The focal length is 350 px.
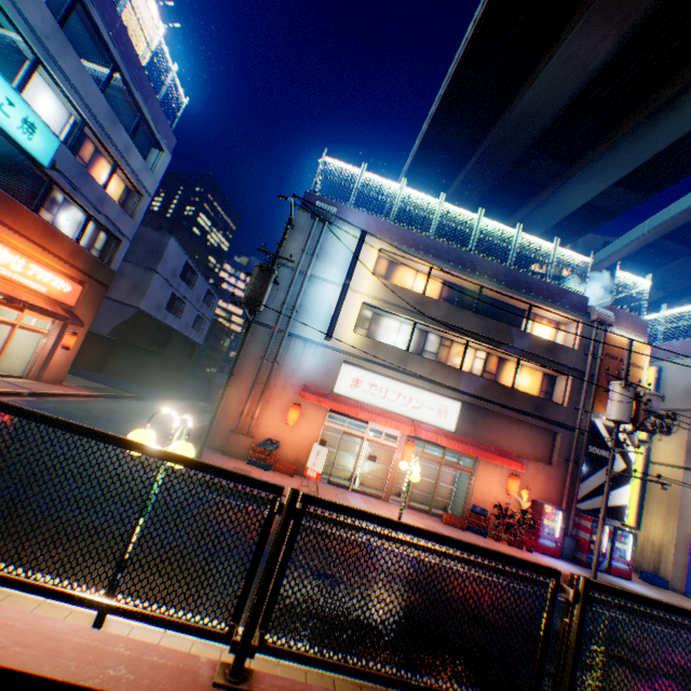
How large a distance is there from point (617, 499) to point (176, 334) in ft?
112

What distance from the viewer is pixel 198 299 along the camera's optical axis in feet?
115

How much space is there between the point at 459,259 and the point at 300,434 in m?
11.6

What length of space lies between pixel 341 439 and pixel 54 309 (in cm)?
1489

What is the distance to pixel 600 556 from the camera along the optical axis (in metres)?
15.3

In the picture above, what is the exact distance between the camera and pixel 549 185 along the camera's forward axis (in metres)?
28.0

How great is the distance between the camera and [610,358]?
17.7m

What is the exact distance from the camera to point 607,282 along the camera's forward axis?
3619 cm

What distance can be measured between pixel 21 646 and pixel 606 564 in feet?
66.8

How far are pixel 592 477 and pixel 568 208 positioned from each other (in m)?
21.9

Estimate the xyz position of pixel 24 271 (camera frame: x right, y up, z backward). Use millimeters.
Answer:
(-13168, 3032, -14164)

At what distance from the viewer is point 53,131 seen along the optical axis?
13.1 metres

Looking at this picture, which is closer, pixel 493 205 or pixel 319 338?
pixel 319 338

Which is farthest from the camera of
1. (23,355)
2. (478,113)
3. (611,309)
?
(478,113)

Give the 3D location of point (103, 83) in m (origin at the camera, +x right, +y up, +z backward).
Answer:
(-10.89, 11.76, -15.52)

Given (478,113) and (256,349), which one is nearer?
(256,349)

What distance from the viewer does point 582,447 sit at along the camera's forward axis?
54.3ft

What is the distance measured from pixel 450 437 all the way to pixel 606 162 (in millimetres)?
22236

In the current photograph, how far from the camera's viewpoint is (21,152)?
1248cm

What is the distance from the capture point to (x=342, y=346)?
52.6 ft

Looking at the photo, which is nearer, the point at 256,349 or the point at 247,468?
the point at 247,468

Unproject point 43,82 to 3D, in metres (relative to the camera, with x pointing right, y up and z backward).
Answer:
(-11.28, 9.83, -12.91)

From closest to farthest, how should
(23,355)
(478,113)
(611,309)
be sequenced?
(23,355) → (611,309) → (478,113)
